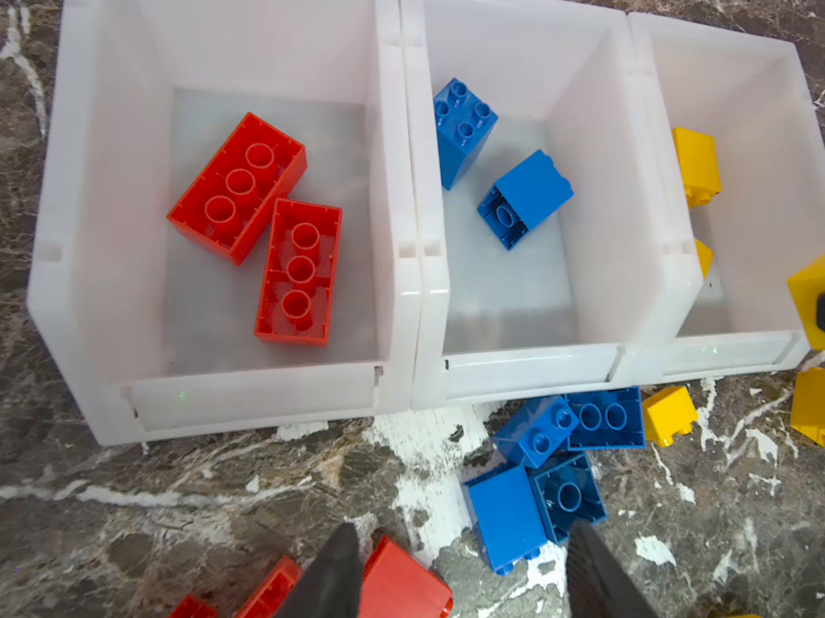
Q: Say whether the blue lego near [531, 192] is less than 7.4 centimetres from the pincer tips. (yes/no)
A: no
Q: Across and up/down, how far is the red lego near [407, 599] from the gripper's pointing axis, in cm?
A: left by 2.3 centimetres; down by 11.3 centimetres
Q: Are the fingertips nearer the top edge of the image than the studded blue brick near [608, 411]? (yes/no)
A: no
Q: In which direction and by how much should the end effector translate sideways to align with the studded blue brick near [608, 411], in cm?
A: right by 8.2 centimetres
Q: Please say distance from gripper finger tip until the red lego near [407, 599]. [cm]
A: 12.9 centimetres
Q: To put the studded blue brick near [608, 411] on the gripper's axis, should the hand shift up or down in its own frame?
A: down
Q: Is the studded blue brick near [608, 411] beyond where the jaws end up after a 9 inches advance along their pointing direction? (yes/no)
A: no
